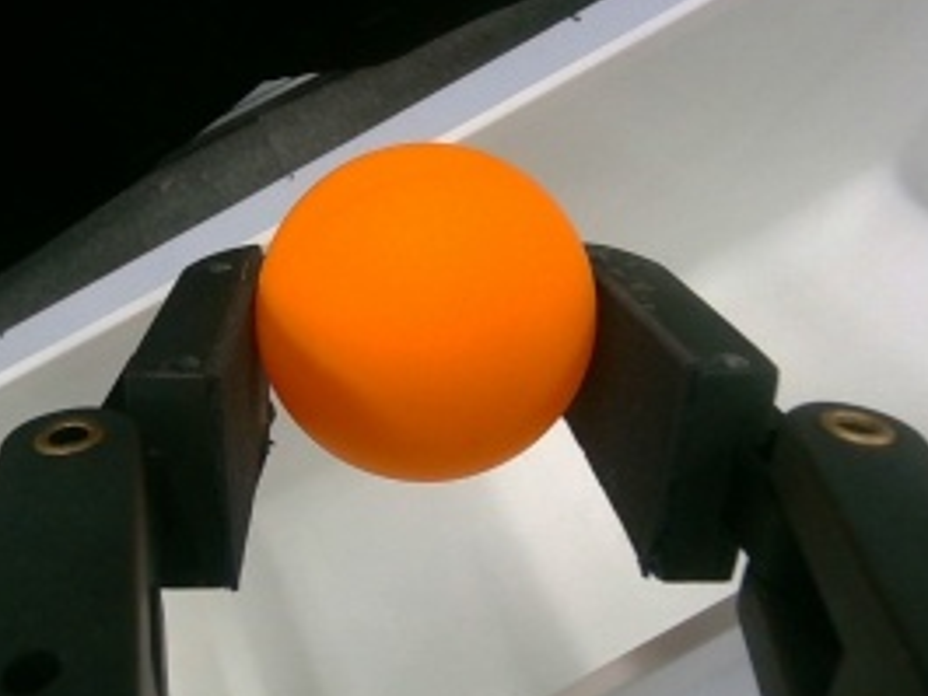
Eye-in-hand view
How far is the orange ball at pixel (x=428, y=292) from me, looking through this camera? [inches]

3.4

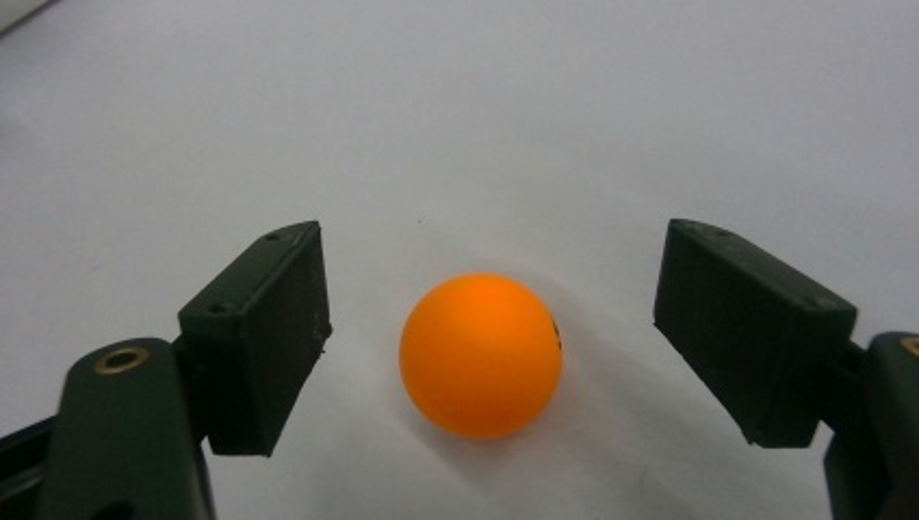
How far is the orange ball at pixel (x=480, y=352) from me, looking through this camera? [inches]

4.1

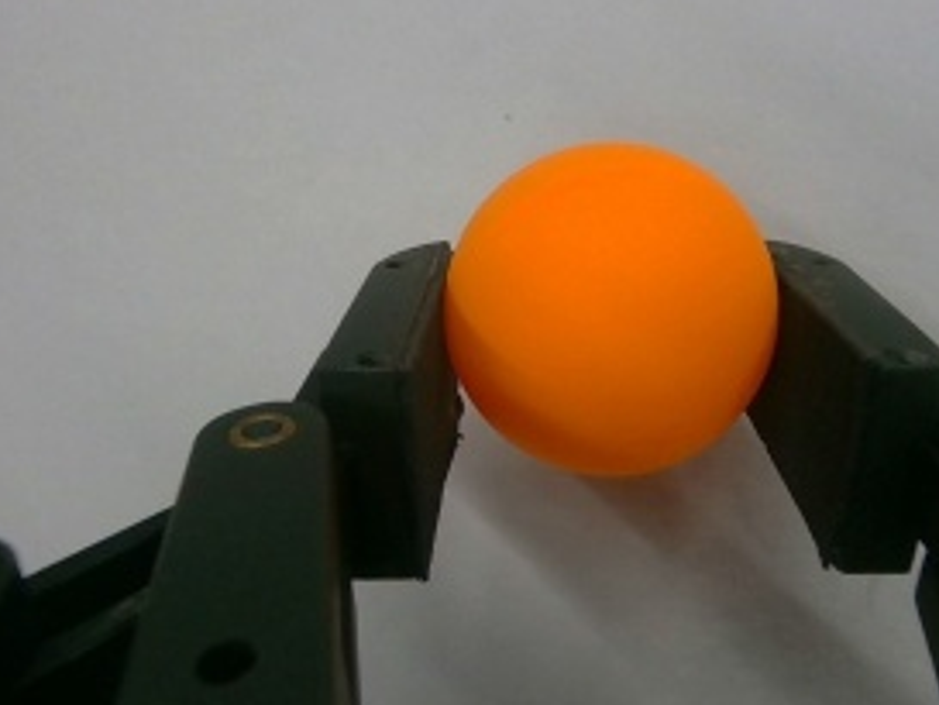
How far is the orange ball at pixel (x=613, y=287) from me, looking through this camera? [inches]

3.2

